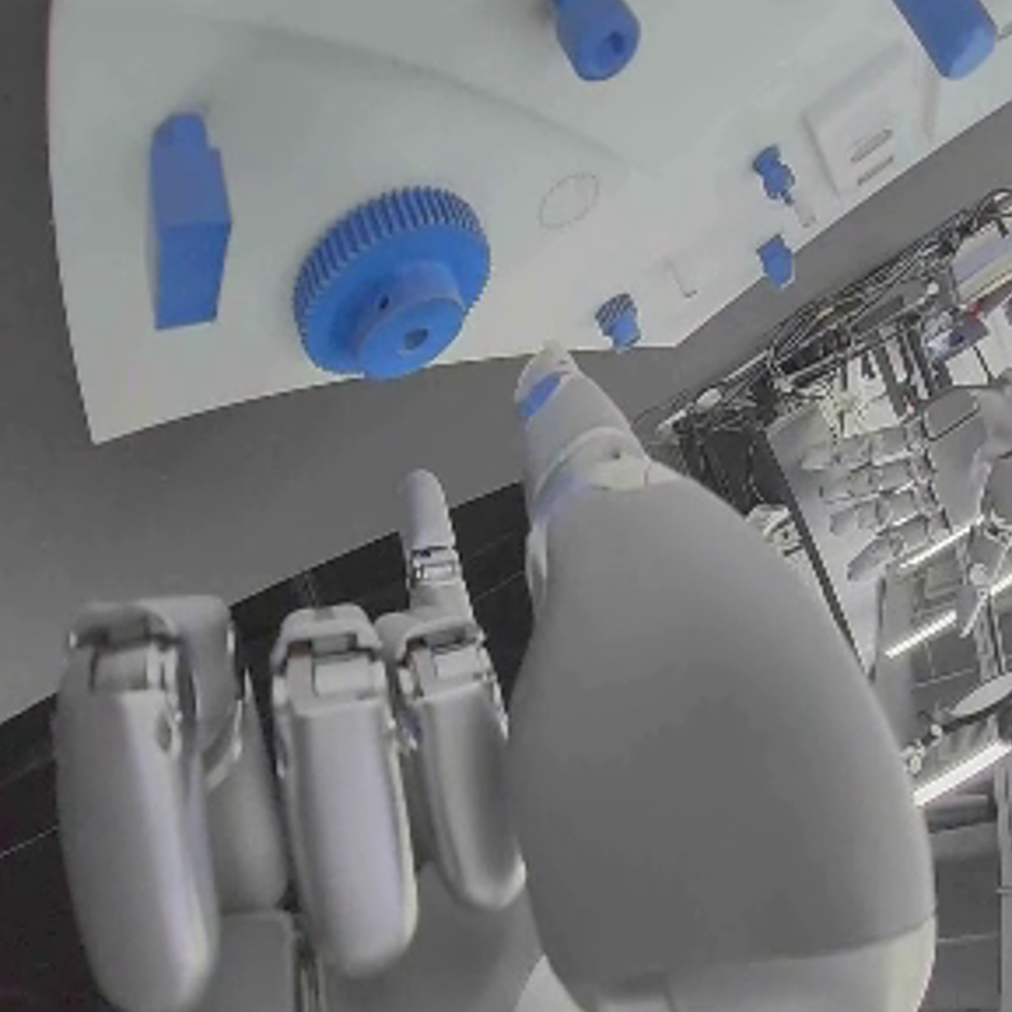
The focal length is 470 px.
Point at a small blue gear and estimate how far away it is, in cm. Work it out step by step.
Position in the image: (390, 285)
Edges: (316, 361), (469, 208)
Span in pixels = sqrt((469 - 316)**2 + (361 - 208)**2) = 216 px
Physical span ~ 5.6 cm
Distance = focal length * physical span / span in pixels = 470 * 5.6 / 216 = 12.2 cm
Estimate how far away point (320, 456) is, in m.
0.226
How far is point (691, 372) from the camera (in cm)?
55.3
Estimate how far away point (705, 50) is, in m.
0.090
